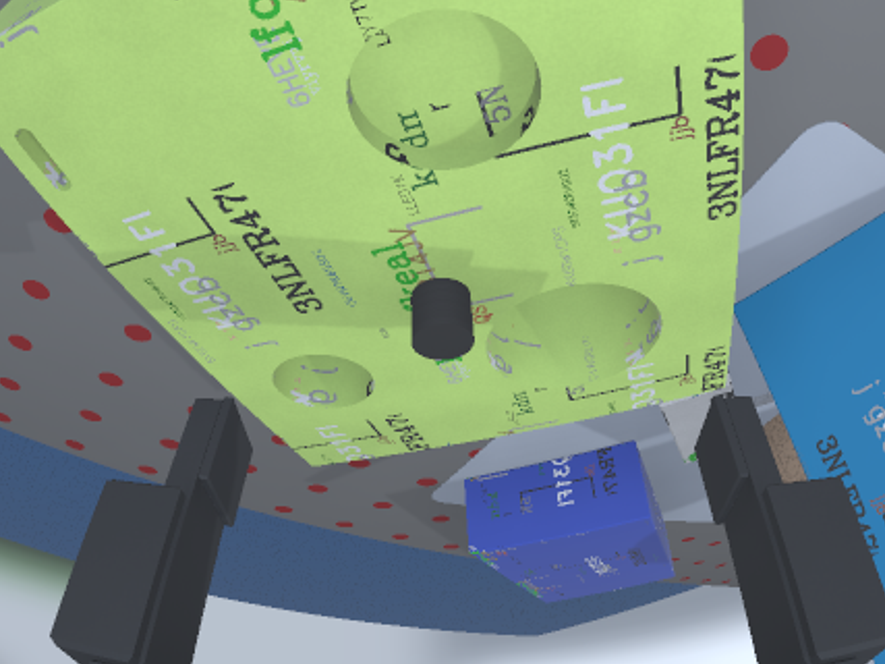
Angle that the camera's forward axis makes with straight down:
54°
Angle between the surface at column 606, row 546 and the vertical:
90°
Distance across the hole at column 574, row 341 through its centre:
4.7 cm
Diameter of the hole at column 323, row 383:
2.9 cm
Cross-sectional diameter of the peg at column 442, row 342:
1.4 cm
